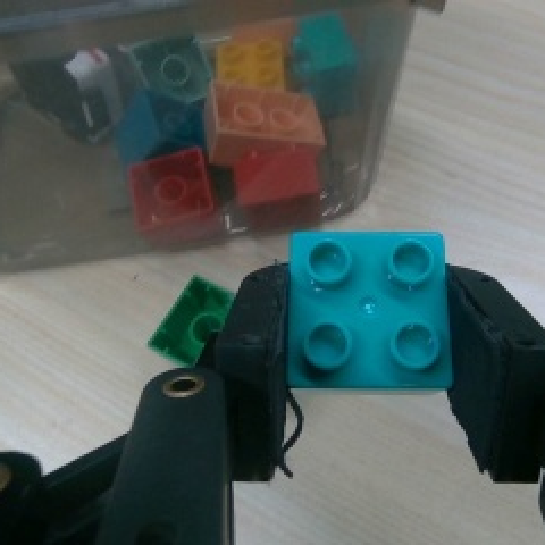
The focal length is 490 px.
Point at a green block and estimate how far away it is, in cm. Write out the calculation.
Position in the image: (196, 316)
Opposite edges: (168, 357), (217, 286)
Apparent size = sqrt((217 - 168)^2 + (357 - 286)^2) = 86 px
True size: about 3.1 cm
Depth = focal length * true size / apparent size = 490 * 3.1 / 86 = 17.7 cm
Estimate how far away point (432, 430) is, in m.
0.182
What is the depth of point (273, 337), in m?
0.076
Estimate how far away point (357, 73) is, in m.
0.137
